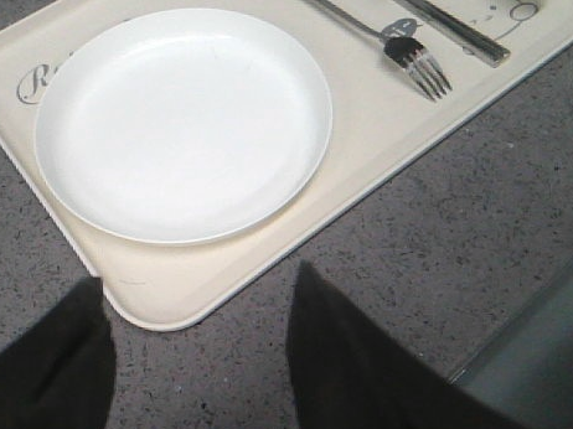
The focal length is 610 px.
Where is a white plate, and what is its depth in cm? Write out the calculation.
Position in the image: (184, 124)
Opposite edges: (36, 126), (330, 126)
Apparent size = 330 − 36 = 294 px
Real size ≈ 18.2 cm
Depth = focal length × real size ÷ apparent size = 610 × 18.2 ÷ 294 = 37.8 cm
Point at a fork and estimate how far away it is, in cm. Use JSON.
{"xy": [407, 52], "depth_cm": 38.5}
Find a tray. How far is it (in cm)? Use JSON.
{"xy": [161, 288], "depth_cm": 33.0}
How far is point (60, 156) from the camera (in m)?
0.379
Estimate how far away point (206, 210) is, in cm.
35.2
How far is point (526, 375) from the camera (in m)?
0.290
